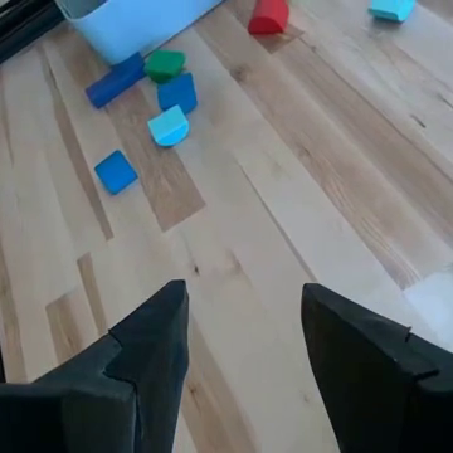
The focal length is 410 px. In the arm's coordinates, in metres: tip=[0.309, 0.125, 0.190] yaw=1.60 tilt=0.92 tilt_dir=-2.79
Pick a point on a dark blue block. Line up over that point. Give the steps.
Dark blue block: at (178, 89)
Spot straight below the gripper: (335, 387)
Gap right in the image ~ -0.109 m
Gap up in the image ~ 0.278 m
Image right, in the arm's axes = (cos(yaw), sin(yaw)) = (cos(1.60), sin(1.60)) = (-0.029, 1.000)
Image up, in the arm's axes = (-sin(yaw), cos(yaw)) = (-1.000, -0.029)
Move = gap right * image right + gap up * image up = -0.109 * (-0.029, 1.000) + 0.278 * (-1.000, -0.029) = (-0.275, -0.117) m
Target = tip + move = (0.309, 0.125) + (-0.275, -0.117) = (0.034, 0.008) m
Distance to move = sqrt((-0.275)**2 + (-0.117)**2) = 0.299 m
Lined up before moving (within 0.02 m)? 0.299 >= 0.02, so no
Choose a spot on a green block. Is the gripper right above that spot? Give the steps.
Green block: at (166, 61)
Spot straight below the gripper: (335, 387)
Gap right in the image ~ -0.124 m
Gap up in the image ~ 0.326 m
Image right, in the arm's axes = (cos(yaw), sin(yaw)) = (cos(1.60), sin(1.60)) = (-0.029, 1.000)
Image up, in the arm's axes = (-sin(yaw), cos(yaw)) = (-1.000, -0.029)
Move = gap right * image right + gap up * image up = -0.124 * (-0.029, 1.000) + 0.326 * (-1.000, -0.029) = (-0.322, -0.133) m
Target = tip + move = (0.309, 0.125) + (-0.322, -0.133) = (-0.013, -0.008) m
Distance to move = sqrt((-0.322)**2 + (-0.133)**2) = 0.348 m
Lined up (within 0.02 m)? 0.348 >= 0.02, so no
